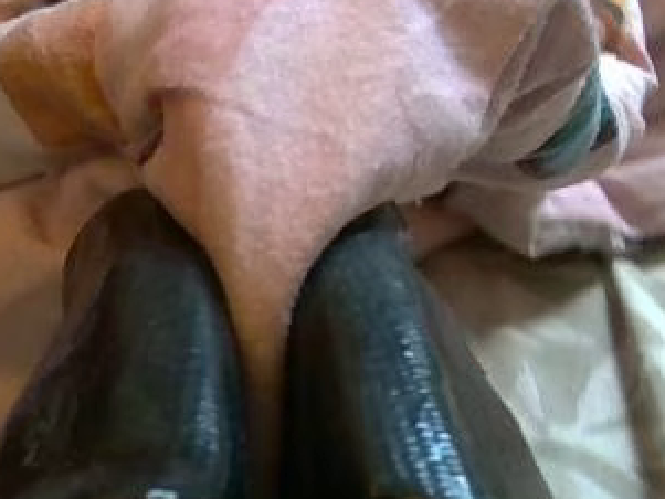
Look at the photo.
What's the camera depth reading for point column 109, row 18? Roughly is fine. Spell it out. ninety-nine millimetres
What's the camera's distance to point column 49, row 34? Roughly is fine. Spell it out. one hundred five millimetres
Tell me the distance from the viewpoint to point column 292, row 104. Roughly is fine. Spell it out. seventy-three millimetres
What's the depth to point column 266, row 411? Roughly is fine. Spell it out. sixty-two millimetres
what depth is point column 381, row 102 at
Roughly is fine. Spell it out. seventy-seven millimetres
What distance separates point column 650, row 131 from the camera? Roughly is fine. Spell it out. three hundred thirty-six millimetres
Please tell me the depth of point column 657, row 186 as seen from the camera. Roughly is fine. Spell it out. three hundred twenty-six millimetres
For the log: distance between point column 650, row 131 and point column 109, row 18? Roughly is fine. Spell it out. two hundred seventy-five millimetres
